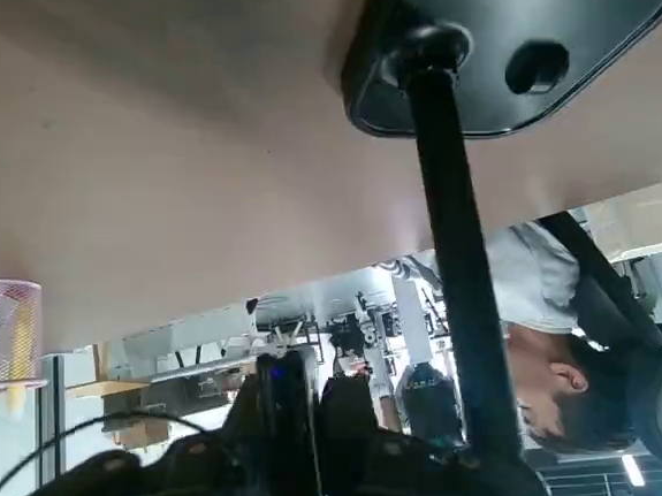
1. Relative to the camera, is the spot at pixel (389, 254) nearer than the spot at pixel (555, 373)? (Y/N)
Y.
2. what is distance of the spot at pixel (173, 143) to the camera
246 mm.
3. Tell me: the spot at pixel (496, 281) or the spot at pixel (328, 67), which is nearer the camera?
The spot at pixel (328, 67).
4. what is distance of the spot at pixel (621, 405) to the camera
657 mm.
5. How far apart, point to point, are the spot at pixel (496, 281) and the spot at pixel (621, 405)?
262 mm.
6. Depth to the spot at pixel (608, 474), please.
4509 mm.
